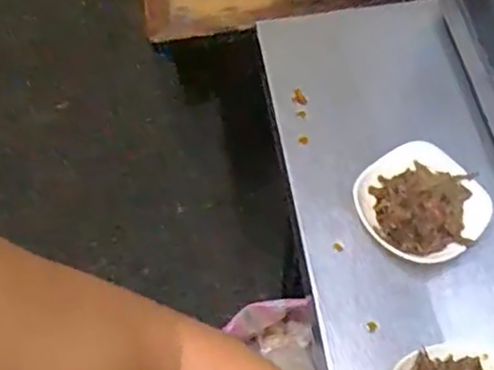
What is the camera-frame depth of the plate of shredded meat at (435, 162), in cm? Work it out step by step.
Edges: (374, 161), (464, 251)
Real size parallel to the image plane ≈ 10.9 cm
Apparent size = √((464 − 374)² + (251 − 161)²) = 127 px
Focal length ≈ 660 px
Distance = focal length × real size / apparent size = 660 × 10.9 / 127 = 56.6 cm
